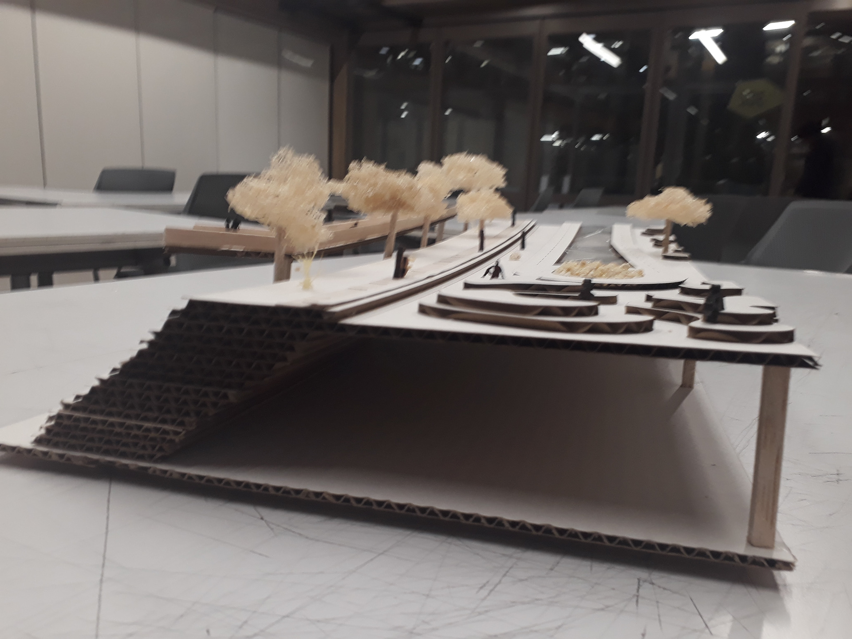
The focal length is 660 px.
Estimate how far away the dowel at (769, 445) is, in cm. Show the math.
Edges: (776, 366), (760, 547)
Actual span ≈ 5.1 cm
Span in the image = sqrt((776 - 760)^2 + (547 - 366)^2) = 182 px
Distance = focal length * actual span / span in the image = 660 * 5.1 / 182 = 18.5 cm
